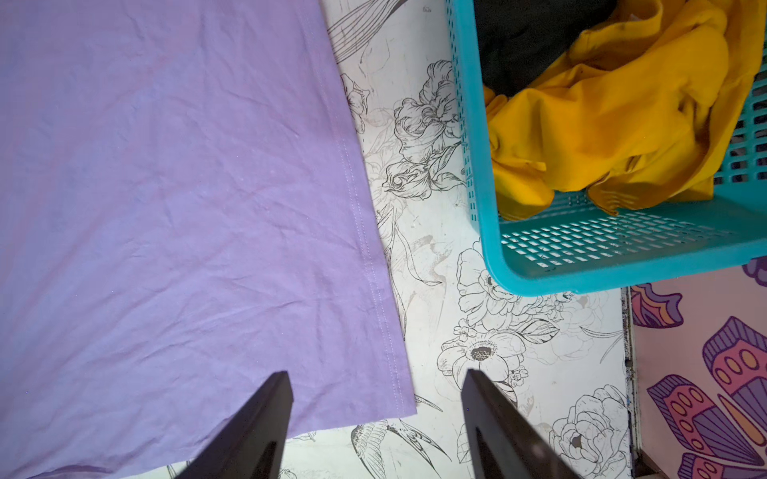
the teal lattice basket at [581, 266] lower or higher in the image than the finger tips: higher
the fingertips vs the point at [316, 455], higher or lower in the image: higher
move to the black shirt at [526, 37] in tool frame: 0.116 metres to the right, then 0.123 metres up, then 0.193 metres forward
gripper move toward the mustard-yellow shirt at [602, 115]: 0.159 metres to the right, then 0.073 metres up, then 0.146 metres forward
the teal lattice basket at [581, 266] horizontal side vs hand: right
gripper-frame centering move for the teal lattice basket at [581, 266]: 0.150 metres to the right, then 0.021 metres down
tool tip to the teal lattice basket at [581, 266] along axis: 0.108 metres
